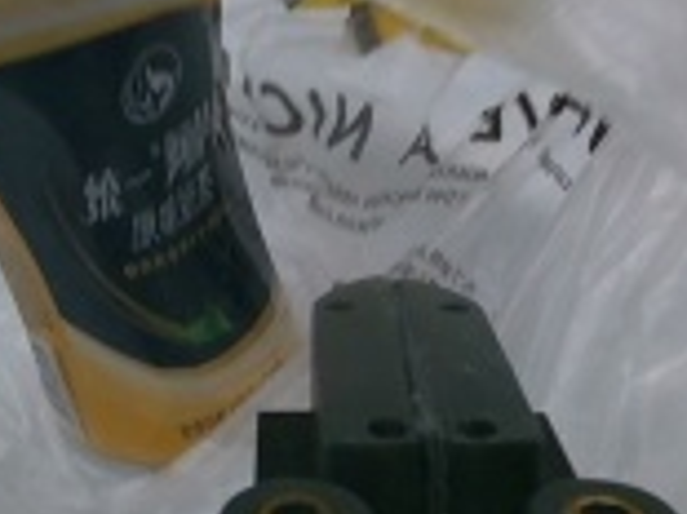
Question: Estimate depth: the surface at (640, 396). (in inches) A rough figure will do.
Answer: About 8 inches

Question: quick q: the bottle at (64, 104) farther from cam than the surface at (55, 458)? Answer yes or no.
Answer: No

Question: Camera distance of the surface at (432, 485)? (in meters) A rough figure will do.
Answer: About 0.08 meters

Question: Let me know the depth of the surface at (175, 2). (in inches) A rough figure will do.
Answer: About 6 inches

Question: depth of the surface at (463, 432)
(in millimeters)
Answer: About 84 millimeters

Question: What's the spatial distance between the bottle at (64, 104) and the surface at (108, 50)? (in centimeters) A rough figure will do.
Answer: About 1 centimeter

